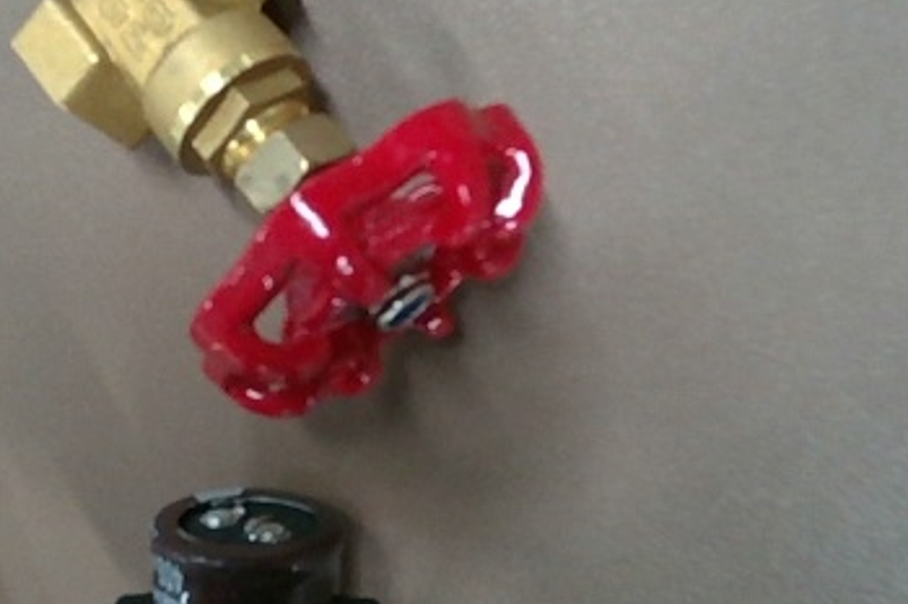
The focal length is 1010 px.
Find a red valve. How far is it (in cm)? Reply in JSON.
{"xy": [367, 250], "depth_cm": 11.4}
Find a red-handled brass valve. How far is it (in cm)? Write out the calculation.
Location: (159, 42)
Edges: (47, 0), (453, 319)
Apparent size = √((453 - 47)² + (319 - 0)²) = 516 px
Real size ≈ 7.3 cm
Distance = focal length · real size / apparent size = 1010 · 7.3 / 516 = 14.3 cm
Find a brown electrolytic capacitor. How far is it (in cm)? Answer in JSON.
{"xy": [245, 561], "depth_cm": 14.1}
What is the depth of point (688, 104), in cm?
14.2
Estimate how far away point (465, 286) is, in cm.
15.5
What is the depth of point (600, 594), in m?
0.159
